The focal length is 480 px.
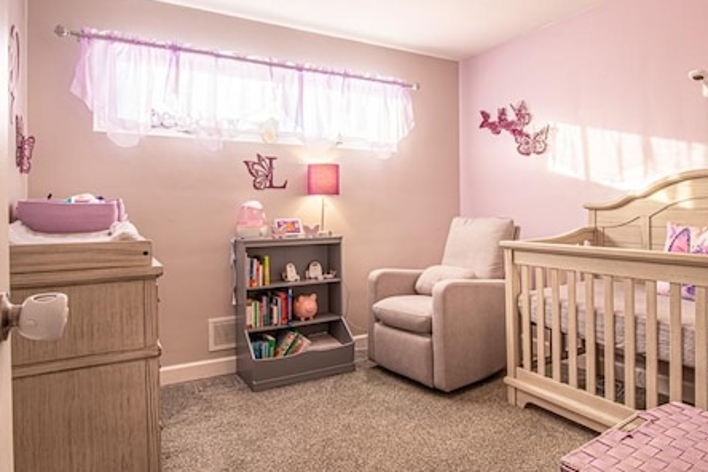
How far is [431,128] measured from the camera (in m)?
4.09

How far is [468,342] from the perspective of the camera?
9.20ft

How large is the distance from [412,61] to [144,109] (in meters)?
2.14

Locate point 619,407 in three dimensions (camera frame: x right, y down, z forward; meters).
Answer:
(1.17, 0.75, 2.05)

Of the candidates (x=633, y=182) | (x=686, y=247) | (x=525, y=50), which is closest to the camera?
(x=686, y=247)

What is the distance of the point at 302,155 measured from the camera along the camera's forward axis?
3.53 metres

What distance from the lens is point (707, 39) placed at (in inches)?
96.9

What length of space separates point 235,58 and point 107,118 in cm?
87

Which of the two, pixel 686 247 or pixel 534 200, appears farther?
pixel 534 200

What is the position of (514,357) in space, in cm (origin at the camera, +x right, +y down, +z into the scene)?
(88, 66, 260)

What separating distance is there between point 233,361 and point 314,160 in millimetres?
1502

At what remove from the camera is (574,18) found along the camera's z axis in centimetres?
315

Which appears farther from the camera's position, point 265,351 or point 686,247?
point 265,351

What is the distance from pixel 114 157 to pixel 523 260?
2.47 m

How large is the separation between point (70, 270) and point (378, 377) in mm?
2069

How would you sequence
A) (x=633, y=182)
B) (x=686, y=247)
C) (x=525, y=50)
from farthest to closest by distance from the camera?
(x=525, y=50), (x=633, y=182), (x=686, y=247)

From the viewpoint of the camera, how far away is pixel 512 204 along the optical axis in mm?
3756

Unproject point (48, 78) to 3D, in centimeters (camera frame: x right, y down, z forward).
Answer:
(-171, -89, 283)

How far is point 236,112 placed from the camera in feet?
10.7

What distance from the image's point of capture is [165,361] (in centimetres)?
318

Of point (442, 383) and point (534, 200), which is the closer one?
point (442, 383)

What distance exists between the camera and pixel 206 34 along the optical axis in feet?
10.5

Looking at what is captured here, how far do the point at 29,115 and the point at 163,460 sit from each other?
6.51 ft
